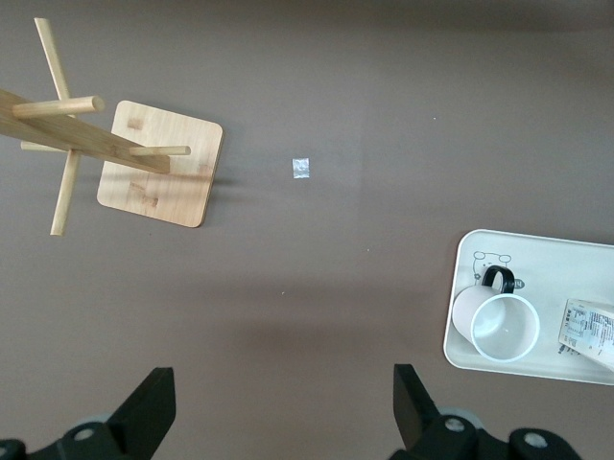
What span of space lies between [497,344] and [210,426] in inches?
18.29

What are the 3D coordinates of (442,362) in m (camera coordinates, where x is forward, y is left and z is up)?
(0.584, -0.209, -0.203)

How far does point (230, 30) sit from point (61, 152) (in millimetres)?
315

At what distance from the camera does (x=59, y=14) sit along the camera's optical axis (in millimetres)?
546

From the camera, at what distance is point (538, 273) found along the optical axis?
1.886ft

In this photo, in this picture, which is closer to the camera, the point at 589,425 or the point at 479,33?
the point at 479,33

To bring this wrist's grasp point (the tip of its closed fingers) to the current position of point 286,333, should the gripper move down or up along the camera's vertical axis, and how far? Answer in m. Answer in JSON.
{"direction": "down", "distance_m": 0.093}

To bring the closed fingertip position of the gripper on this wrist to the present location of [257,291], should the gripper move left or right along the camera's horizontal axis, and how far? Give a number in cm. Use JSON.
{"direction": "left", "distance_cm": 7.0}

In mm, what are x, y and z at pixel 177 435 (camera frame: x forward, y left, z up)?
(585, 211, -320)

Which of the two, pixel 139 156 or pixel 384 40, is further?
pixel 384 40

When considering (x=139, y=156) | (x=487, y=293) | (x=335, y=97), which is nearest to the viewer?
(x=139, y=156)

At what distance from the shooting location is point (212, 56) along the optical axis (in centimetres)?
55.2

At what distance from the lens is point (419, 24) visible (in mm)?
553

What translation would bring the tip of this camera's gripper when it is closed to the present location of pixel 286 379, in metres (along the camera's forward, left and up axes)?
(0.418, 0.027, -0.165)

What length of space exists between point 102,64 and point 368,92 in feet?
1.318

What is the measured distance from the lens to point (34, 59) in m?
0.550

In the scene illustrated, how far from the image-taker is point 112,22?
54.8 cm

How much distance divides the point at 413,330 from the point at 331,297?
0.138 metres

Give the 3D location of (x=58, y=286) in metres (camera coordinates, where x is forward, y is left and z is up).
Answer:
(0.570, 0.389, -0.080)

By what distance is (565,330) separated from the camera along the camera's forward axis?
22.81 inches

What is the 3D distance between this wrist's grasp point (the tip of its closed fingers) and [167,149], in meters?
0.320

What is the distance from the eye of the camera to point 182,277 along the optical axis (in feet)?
1.873

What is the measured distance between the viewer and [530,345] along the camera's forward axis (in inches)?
19.56

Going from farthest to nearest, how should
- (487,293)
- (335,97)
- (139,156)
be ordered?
(335,97)
(487,293)
(139,156)

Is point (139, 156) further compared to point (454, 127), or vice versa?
point (454, 127)

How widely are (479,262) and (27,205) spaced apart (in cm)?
69.9

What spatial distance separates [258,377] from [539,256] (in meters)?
0.477
